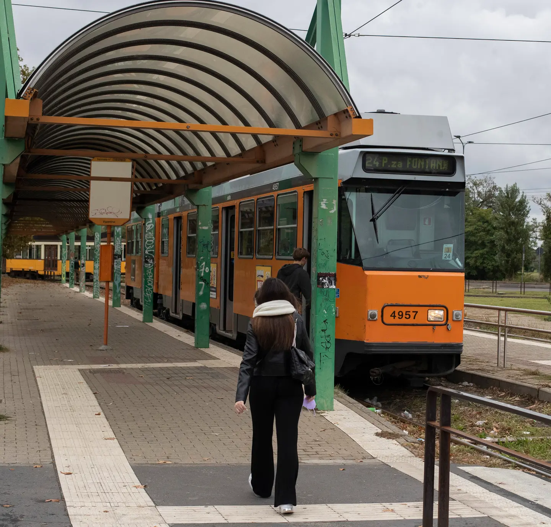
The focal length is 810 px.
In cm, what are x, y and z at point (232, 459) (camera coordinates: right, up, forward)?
(-35, -160, 660)

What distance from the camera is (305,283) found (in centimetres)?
956

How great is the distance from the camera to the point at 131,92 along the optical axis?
1161 cm

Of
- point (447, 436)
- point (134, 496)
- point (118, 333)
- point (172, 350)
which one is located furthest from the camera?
point (118, 333)

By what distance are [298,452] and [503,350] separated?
7154 millimetres

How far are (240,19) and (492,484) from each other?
5186mm

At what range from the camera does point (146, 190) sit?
18.2m

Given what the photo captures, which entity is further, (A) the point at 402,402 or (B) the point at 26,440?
(A) the point at 402,402

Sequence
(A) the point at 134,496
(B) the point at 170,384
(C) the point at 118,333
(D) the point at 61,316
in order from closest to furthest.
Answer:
(A) the point at 134,496 → (B) the point at 170,384 → (C) the point at 118,333 → (D) the point at 61,316

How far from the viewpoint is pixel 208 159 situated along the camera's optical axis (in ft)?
34.7

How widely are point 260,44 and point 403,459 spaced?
456 cm

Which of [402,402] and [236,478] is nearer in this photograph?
[236,478]

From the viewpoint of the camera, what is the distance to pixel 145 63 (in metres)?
10.3

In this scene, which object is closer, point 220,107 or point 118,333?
point 220,107

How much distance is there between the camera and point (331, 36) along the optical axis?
8852 mm

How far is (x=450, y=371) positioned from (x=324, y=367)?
2.63 meters

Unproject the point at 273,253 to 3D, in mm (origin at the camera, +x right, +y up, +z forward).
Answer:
(-26, 147, 12352)

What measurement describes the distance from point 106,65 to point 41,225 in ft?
102

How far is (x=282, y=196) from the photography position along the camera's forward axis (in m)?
12.0

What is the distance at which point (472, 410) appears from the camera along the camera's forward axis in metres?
9.60

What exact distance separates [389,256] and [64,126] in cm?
592

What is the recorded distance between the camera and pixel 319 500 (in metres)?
5.56

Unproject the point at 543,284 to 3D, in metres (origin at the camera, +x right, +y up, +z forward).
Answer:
(18.87, -1.51, 56.72)
